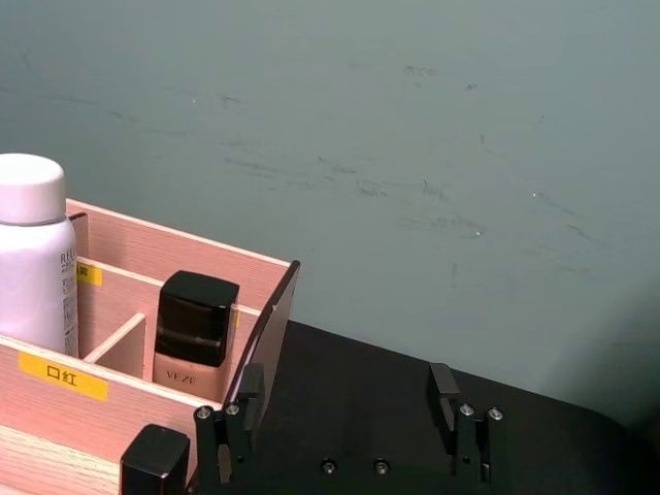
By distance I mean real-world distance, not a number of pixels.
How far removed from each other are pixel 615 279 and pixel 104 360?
453mm

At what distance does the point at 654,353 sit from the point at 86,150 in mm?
654

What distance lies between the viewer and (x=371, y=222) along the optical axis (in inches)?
16.66

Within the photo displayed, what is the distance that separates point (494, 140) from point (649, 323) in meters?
0.255

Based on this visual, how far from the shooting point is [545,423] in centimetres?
40.6

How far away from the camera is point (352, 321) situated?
469mm

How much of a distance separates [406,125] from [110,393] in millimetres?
320

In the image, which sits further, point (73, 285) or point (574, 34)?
point (574, 34)

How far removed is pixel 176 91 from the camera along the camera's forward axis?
0.407m

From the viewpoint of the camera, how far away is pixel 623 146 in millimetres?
360

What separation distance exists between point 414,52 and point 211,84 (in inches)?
7.70

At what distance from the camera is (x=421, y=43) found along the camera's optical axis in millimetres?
357

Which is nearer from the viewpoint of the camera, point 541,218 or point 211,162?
point 541,218

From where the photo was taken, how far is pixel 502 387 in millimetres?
441

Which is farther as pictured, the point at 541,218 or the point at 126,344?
the point at 541,218

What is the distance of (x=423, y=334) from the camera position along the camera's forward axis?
18.16 inches

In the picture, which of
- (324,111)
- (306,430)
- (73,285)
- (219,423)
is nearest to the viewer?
(219,423)

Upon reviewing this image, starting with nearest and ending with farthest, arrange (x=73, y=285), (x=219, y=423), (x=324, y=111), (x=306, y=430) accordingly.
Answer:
(x=219, y=423), (x=73, y=285), (x=306, y=430), (x=324, y=111)

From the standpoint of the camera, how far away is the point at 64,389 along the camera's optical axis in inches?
8.18

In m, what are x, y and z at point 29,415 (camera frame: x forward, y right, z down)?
(0.220, -0.163, 0.091)

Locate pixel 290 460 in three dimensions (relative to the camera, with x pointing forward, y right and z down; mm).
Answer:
(297, -27, 156)

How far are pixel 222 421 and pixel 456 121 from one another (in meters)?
0.335

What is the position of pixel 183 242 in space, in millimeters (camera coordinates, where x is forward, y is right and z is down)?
(294, -104, -4)
